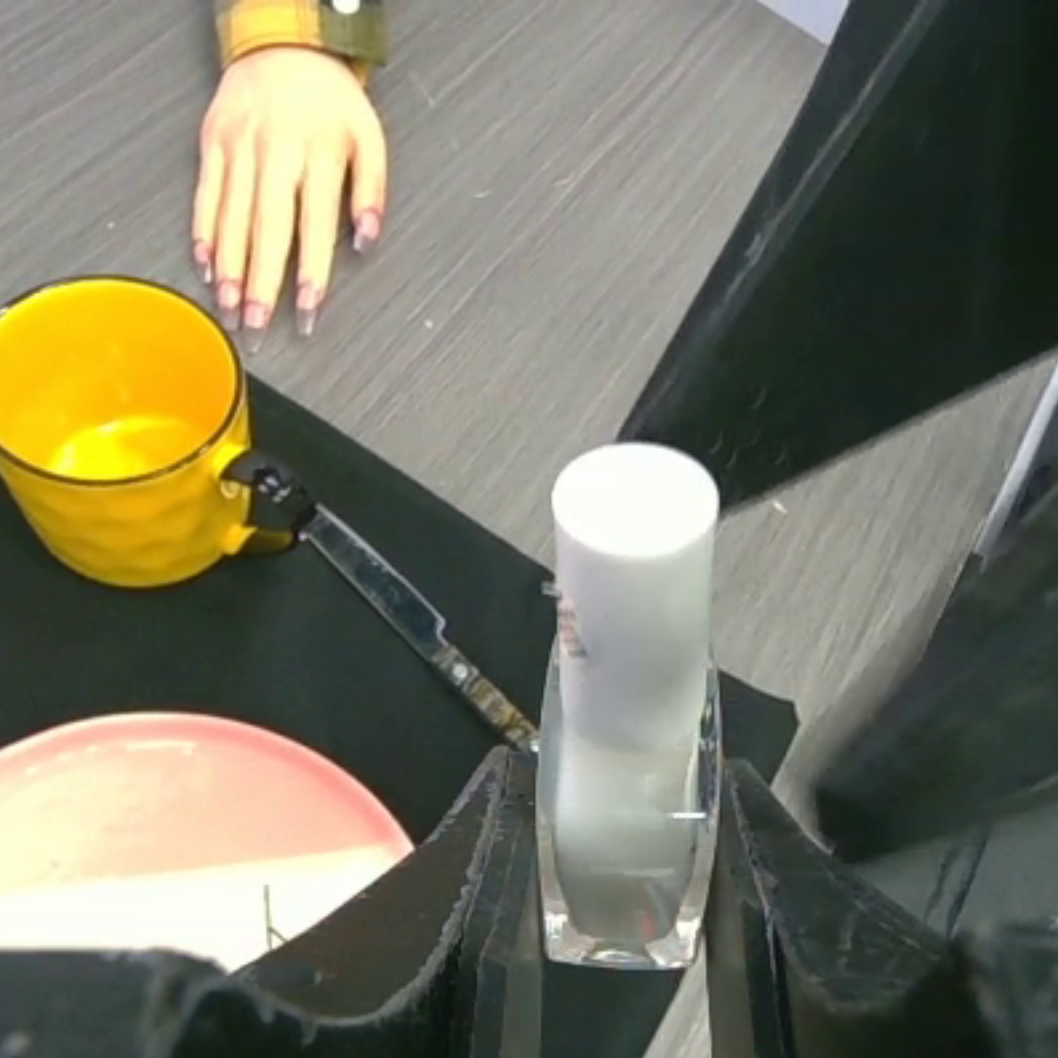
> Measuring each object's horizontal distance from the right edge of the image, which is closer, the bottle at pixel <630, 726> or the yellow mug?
the bottle
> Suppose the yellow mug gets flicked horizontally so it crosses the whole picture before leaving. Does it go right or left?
right
